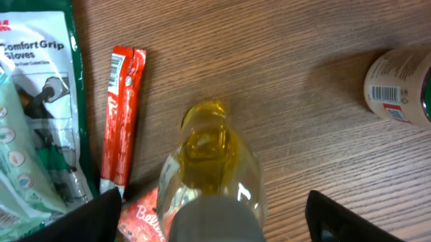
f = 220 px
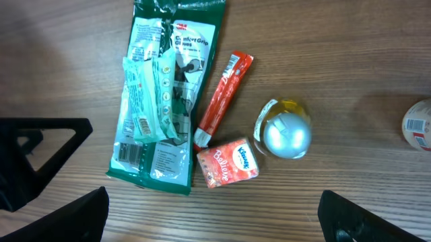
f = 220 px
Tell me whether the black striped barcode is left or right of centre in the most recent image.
left
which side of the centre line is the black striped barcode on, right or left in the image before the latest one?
right
